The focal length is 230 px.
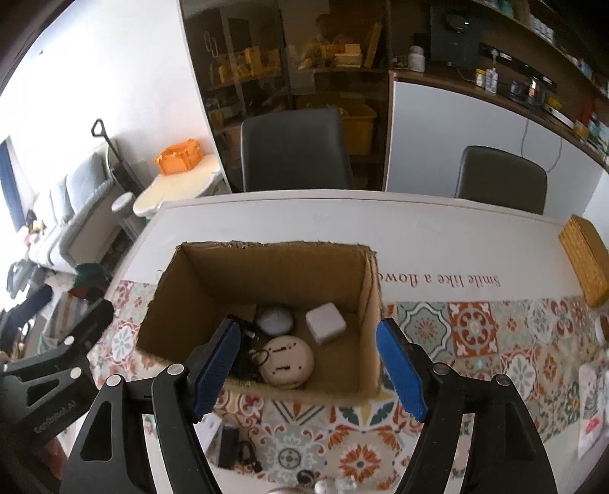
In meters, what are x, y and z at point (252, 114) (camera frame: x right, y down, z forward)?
(-0.265, -0.706, 0.947)

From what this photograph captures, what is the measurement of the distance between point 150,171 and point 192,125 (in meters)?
0.633

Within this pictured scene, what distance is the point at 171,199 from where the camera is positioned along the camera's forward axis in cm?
110.5

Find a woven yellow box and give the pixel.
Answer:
[584,258]

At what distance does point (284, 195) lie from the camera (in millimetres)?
557

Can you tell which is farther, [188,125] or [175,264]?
[188,125]

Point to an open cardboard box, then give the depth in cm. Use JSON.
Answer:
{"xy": [183, 304], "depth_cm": 27.0}

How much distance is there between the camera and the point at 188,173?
1.267 metres

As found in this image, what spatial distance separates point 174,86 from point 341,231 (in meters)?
1.518

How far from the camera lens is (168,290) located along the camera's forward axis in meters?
0.242

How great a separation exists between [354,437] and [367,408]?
4.4 centimetres

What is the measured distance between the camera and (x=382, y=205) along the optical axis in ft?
1.650

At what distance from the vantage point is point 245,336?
0.299 m

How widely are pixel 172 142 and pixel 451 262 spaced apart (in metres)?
1.800

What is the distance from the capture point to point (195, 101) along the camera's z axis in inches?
43.69

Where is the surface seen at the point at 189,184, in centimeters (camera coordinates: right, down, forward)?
(-67.4, -43.9, 116.7)

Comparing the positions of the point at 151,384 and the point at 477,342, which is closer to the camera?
the point at 151,384

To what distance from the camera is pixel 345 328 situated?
0.327 meters

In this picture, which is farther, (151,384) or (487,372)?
(487,372)

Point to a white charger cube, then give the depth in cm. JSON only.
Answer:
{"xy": [325, 322], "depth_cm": 30.3}

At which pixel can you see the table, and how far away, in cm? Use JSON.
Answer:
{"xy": [418, 236], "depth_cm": 43.6}
